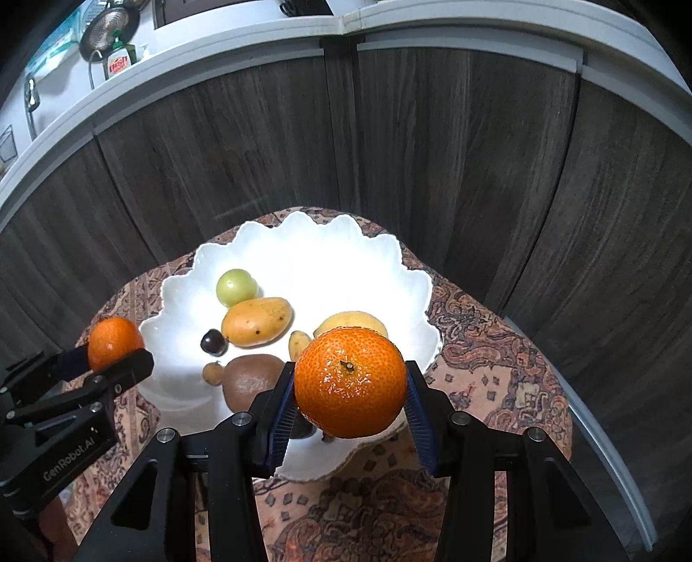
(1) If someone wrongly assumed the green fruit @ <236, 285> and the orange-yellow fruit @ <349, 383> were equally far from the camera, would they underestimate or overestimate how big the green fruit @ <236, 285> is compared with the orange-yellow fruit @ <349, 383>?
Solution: underestimate
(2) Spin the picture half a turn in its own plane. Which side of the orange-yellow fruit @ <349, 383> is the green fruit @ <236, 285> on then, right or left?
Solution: right
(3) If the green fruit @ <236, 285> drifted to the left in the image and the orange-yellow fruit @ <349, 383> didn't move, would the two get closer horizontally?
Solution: no
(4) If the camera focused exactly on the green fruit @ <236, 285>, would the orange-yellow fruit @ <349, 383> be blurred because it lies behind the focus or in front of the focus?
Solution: in front of the focus
